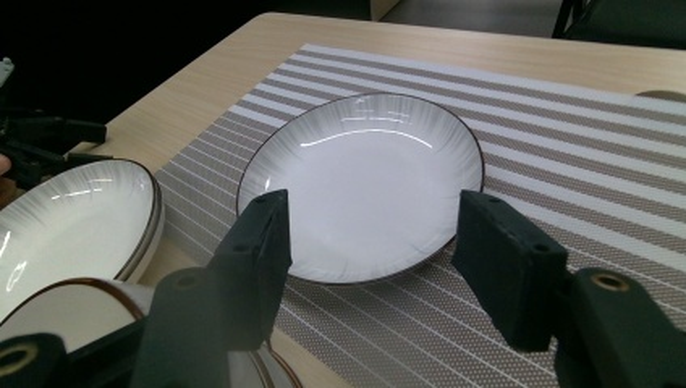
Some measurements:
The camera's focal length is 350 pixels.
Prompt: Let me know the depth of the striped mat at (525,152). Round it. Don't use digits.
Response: twenty-seven centimetres

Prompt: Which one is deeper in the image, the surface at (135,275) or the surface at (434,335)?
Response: the surface at (135,275)

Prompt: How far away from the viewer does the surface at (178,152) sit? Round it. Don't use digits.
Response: thirty-eight centimetres

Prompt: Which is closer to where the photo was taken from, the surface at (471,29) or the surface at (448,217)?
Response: the surface at (448,217)

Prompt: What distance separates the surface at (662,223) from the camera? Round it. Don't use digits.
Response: twenty-one centimetres

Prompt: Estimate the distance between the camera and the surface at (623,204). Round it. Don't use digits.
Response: twenty-three centimetres

